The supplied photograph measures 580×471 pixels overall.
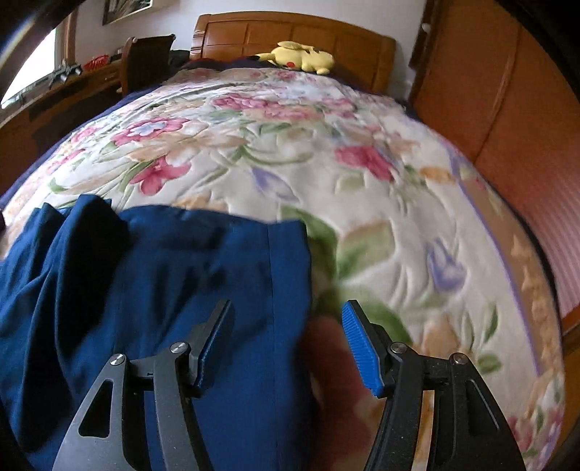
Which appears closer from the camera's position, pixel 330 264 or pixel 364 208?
pixel 330 264

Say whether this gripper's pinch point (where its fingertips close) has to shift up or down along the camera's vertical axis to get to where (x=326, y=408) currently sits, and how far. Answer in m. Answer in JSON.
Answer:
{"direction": "down", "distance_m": 0.085}

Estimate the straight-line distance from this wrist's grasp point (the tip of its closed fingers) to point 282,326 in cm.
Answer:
2.8

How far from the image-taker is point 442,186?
367mm

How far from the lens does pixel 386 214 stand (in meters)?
0.29

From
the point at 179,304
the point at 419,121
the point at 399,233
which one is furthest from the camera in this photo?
the point at 419,121

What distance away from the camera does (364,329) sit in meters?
0.09

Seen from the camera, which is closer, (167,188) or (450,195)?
(167,188)

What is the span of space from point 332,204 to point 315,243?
75 millimetres

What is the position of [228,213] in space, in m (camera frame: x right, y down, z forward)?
(-0.068, -0.039, 0.245)

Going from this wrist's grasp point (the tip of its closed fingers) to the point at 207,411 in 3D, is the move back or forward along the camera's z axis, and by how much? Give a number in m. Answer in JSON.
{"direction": "back", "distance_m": 0.026}

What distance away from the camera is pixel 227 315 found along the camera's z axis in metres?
0.10

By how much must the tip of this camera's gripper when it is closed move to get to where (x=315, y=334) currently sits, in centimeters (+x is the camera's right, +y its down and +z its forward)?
(2.1, 3.6, 4.8)

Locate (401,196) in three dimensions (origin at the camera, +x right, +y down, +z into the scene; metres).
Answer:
(0.185, -0.083, 0.328)

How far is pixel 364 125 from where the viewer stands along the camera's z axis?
568mm

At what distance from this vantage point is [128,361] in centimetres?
6.2

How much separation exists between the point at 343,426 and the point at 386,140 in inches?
23.30

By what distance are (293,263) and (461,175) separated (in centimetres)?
46.2

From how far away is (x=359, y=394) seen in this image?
144 mm

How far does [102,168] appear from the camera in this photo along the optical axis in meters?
0.29

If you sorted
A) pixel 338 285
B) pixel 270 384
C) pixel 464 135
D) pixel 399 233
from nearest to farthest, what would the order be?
pixel 270 384, pixel 338 285, pixel 399 233, pixel 464 135

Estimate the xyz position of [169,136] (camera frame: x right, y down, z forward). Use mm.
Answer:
(-251, -233, 382)

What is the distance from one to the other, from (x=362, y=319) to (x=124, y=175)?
0.39 metres

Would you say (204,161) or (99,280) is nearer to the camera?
(99,280)

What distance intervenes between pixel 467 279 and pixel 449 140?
0.84m

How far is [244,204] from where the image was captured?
0.886 ft

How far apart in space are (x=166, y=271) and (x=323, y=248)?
15.8 cm
